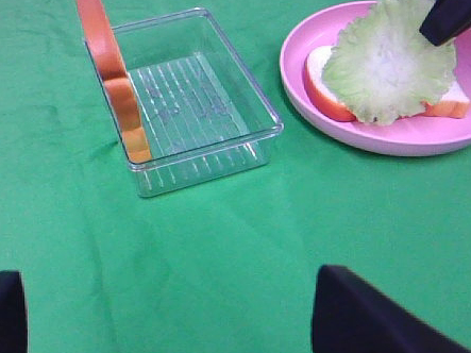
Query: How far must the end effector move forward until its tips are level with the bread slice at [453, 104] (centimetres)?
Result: 36.0 centimetres
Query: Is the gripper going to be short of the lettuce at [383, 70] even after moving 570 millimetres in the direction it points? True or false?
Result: false
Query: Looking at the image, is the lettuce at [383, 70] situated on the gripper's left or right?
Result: right
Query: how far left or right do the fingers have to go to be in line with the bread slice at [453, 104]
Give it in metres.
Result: right by 0.263 metres
